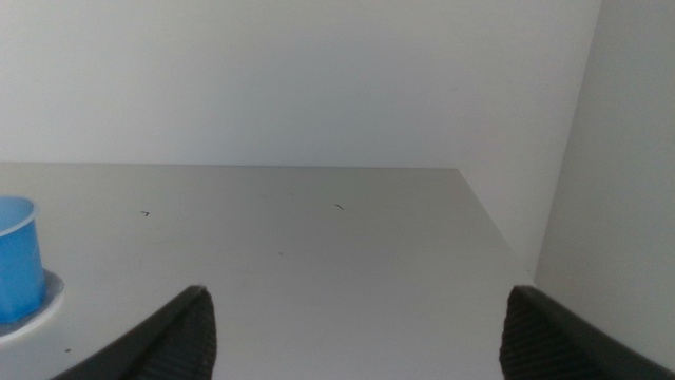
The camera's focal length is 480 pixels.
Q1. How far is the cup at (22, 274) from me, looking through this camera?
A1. approx. 0.359m

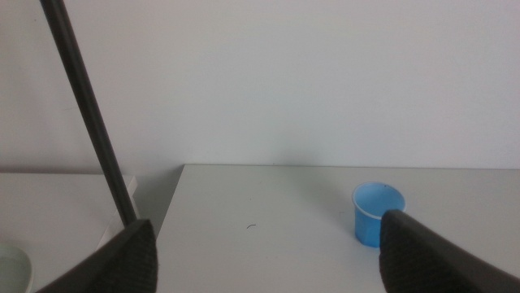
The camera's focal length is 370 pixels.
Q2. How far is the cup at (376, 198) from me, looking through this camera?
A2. approx. 0.529m

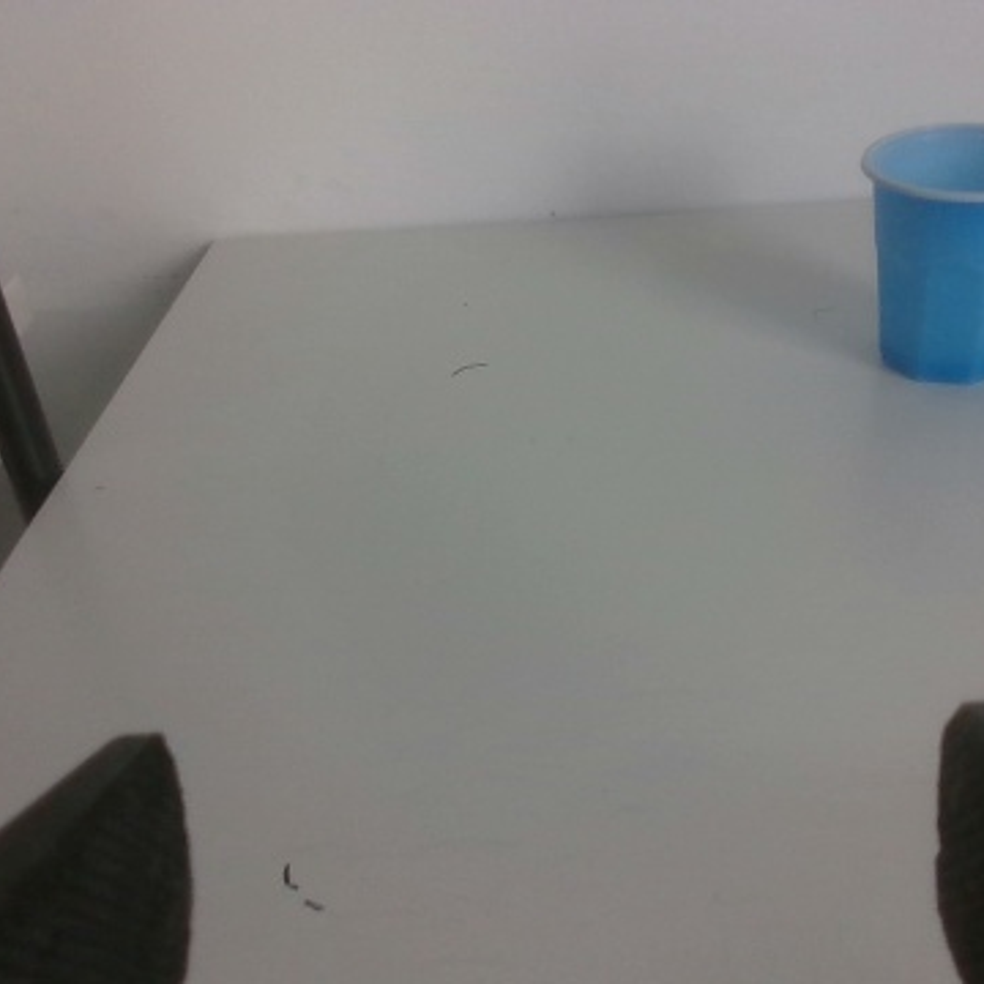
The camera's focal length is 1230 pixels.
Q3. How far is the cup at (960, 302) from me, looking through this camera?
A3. approx. 0.435m

